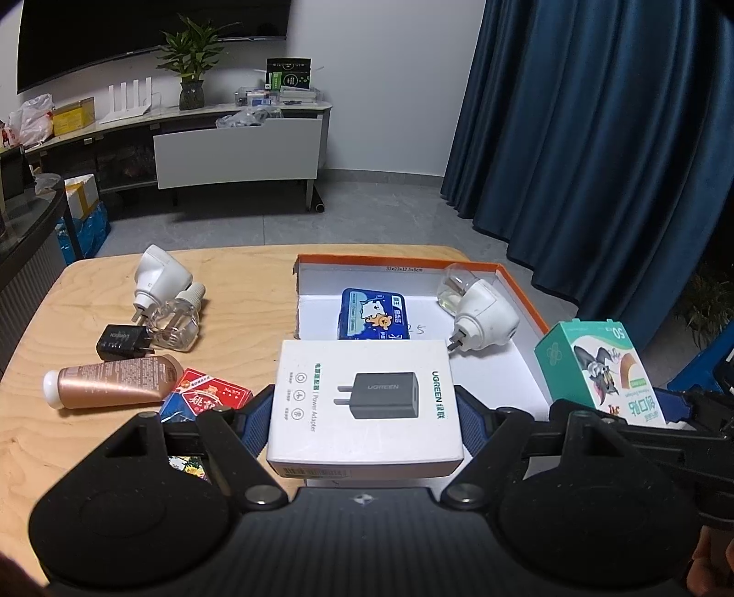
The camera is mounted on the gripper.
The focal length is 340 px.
What's the depth of the copper tube at x=114, y=380 in this frame? The camera is 213 mm from the copper tube at x=114, y=380.
Which lies at a shorter distance from the camera: the red-blue card pack at x=206, y=397 or the blue case at x=373, y=313? The closer one is the red-blue card pack.
Is the white UGREEN power adapter box at x=364, y=395 small enough across to fit a 30 mm opening? (yes/no) No
How far is the white UGREEN power adapter box at x=364, y=395 away from the copper tube at x=114, y=380? It comes to 214 mm.
please estimate depth for the wooden table at x=238, y=276 I'd say 372 mm.
The blue case at x=373, y=313 is how far from the orange-rimmed white tray at x=519, y=297? approx 163 mm
Estimate the camera's range to the white UGREEN power adapter box at x=364, y=395. The camera is 132 mm from the white UGREEN power adapter box at x=364, y=395.
